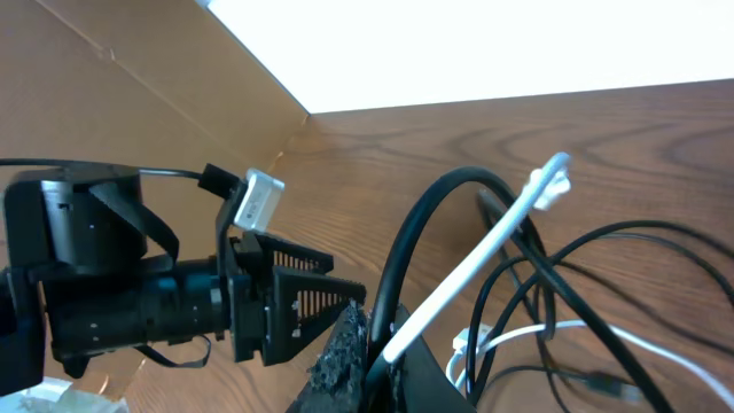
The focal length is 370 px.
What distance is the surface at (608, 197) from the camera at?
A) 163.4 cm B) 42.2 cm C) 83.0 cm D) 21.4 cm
B
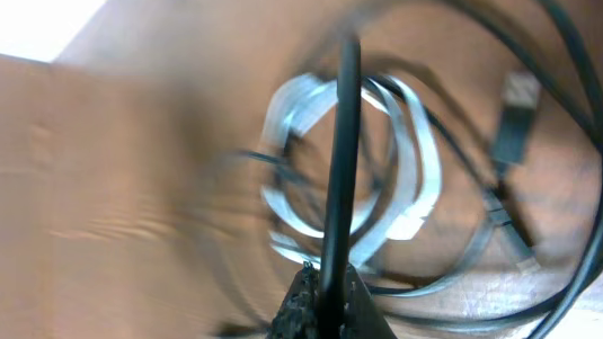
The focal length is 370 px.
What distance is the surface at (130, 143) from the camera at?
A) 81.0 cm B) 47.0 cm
B
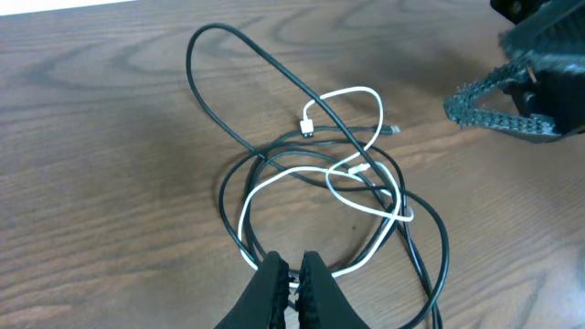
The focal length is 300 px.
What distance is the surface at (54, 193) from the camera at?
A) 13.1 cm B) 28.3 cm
B
